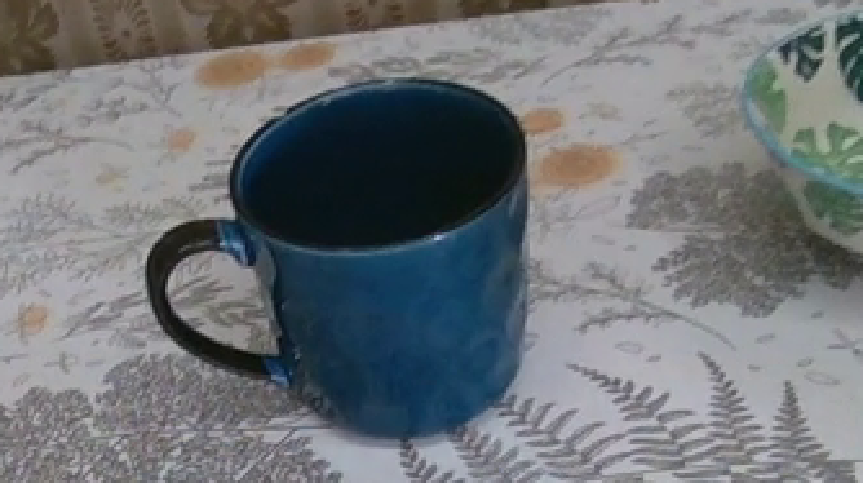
Query: What's the minimum gripper opening that fits around the blue mug at pixel 383,251?
[1] 11 cm
[2] 7 cm
[3] 5 cm
Result: 1
Query: I'd like the distance from the camera to the blue mug at pixel 383,251.
[1] 3 cm
[2] 13 cm
[3] 27 cm
[4] 6 cm
Result: 3
